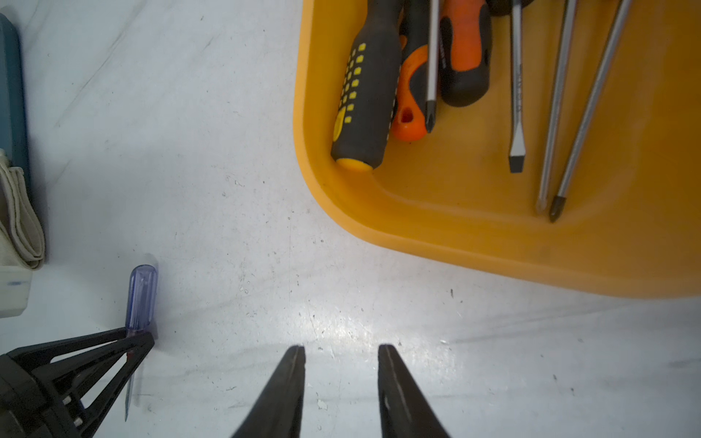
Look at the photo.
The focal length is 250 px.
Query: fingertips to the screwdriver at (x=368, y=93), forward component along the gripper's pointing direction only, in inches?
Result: I'd say 2.6 inches.
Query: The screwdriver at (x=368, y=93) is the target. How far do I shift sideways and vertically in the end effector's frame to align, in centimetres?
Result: It's 1.1 centimetres right and 8.6 centimetres up.
